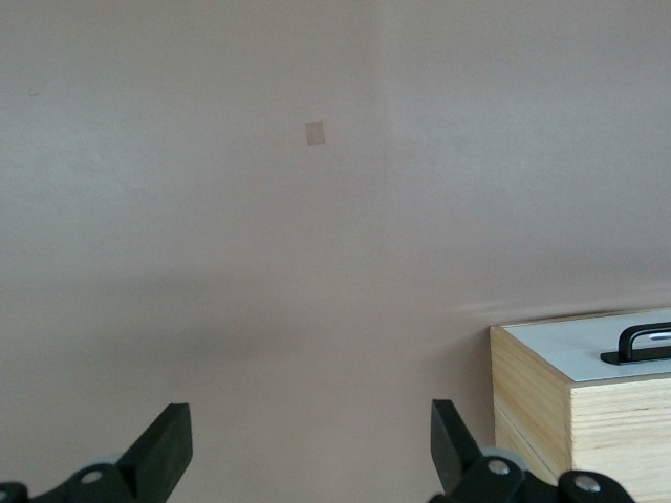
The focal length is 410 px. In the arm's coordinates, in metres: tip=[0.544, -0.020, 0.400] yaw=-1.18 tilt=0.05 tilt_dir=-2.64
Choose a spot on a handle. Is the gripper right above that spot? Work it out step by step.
Handle: pixel (625, 355)
Where the gripper would land: (329, 258)
Error right in the image ≈ 0.314 m
Error up in the image ≈ -0.084 m
Image right, in the arm's axes = (cos(yaw), sin(yaw)) = (cos(-1.18), sin(-1.18)) = (0.381, -0.925)
Image up, in the arm's axes = (-sin(yaw), cos(yaw)) = (0.925, 0.381)
Move = error right · image right + error up · image up = 0.314 · (0.381, -0.925) + (-0.084) · (0.925, 0.381) = (0.042, -0.322) m
Target = tip + move = (0.544, -0.020) + (0.042, -0.322) = (0.586, -0.342) m
Distance to move = √(0.042² + (-0.322)²) = 0.325 m
Lined up (within 0.02 m)? 0.325 ≥ 0.02, so no
